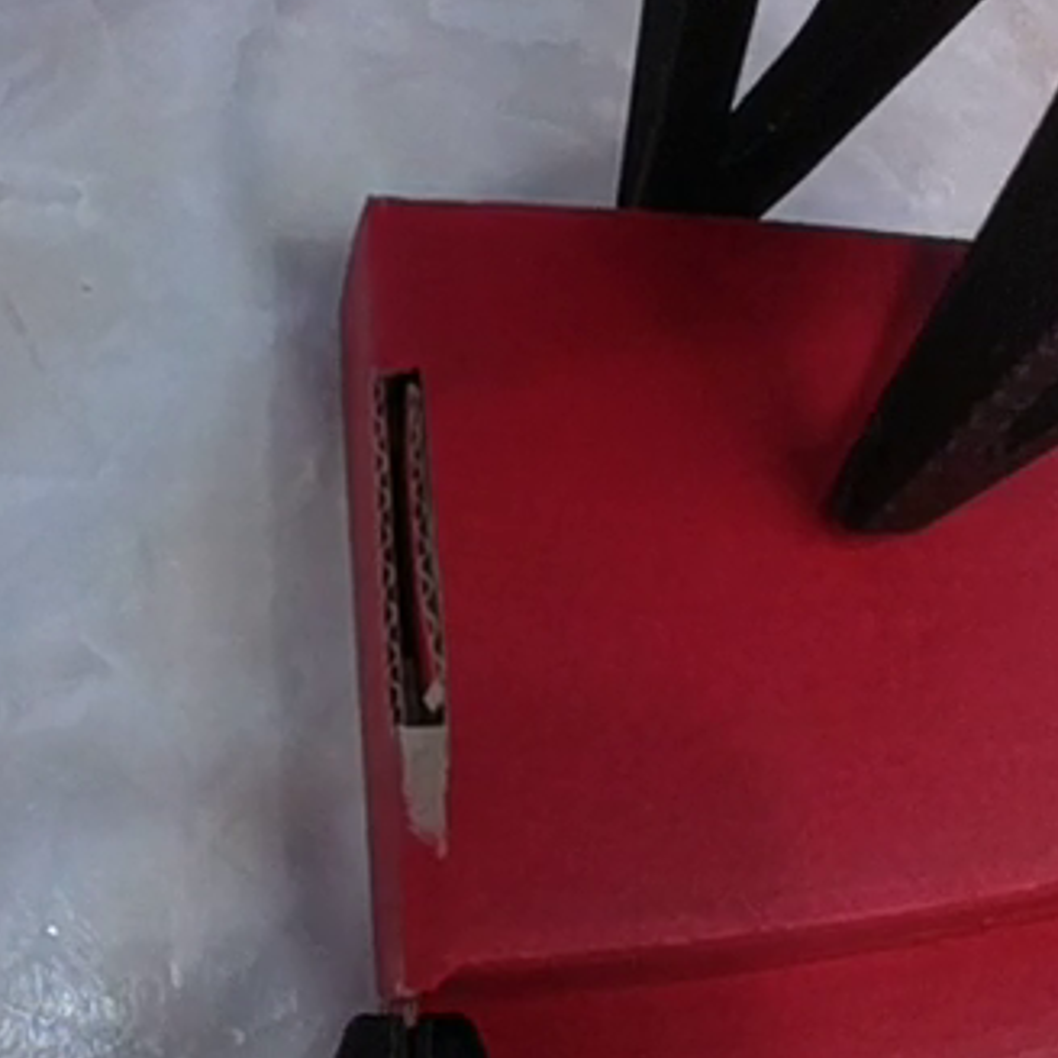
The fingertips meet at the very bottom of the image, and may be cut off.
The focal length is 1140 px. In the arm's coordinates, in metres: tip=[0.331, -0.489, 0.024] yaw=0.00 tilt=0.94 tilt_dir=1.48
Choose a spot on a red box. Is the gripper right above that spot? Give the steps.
Red box: pixel (798, 837)
Where the gripper would land: (390, 1054)
Offset right in the image ≈ 0.035 m
Offset up in the image ≈ 0.017 m
Image right, in the arm's axes = (cos(yaw), sin(yaw)) = (cos(0.00), sin(0.00)) = (1.000, 0.000)
Image up, in the arm's axes = (-sin(yaw), cos(yaw)) = (0.000, 1.000)
Move = offset right × image right + offset up × image up = 0.035 × (1.000, 0.000) + 0.017 × (0.000, 1.000) = (0.035, 0.017) m
New position = tip + move = (0.331, -0.489) + (0.035, 0.017) = (0.366, -0.472) m
Distance to move = √(0.035² + 0.017²) = 0.039 m
Lined up (within 0.02 m)? 0.039 ≥ 0.02, so no
